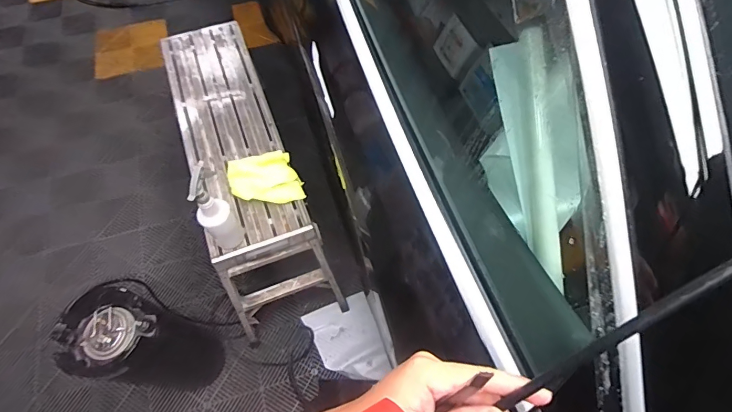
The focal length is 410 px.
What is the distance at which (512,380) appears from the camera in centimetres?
28.9

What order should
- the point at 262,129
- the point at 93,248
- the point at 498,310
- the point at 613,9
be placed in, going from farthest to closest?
the point at 93,248 → the point at 262,129 → the point at 498,310 → the point at 613,9

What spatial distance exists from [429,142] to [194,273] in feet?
3.743

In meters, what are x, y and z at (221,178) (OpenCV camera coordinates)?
(-0.466, -0.087, 1.315)

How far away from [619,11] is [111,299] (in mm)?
1208

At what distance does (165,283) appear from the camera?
1.723 m

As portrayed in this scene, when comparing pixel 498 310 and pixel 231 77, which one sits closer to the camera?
pixel 498 310

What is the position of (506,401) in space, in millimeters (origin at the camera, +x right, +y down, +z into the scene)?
(101, 141, 293)

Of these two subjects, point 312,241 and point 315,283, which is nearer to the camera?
point 312,241

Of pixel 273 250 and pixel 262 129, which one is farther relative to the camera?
pixel 262 129

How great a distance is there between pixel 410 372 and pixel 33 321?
205.8cm

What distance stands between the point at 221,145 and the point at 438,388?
1.276 meters

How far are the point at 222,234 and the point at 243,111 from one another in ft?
1.591

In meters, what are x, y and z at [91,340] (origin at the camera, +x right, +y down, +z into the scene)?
(-0.696, 0.341, 1.035)

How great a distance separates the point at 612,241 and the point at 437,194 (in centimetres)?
30.3

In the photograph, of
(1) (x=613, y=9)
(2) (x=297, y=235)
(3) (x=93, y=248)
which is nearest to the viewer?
(1) (x=613, y=9)

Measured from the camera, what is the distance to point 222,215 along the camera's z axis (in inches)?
43.20

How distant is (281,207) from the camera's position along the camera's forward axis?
50.53 inches

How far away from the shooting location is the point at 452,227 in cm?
63.3

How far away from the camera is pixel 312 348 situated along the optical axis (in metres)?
1.589

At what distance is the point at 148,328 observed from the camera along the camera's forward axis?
1.064m

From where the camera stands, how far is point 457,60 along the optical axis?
3.678ft

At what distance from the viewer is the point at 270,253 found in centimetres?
127.0
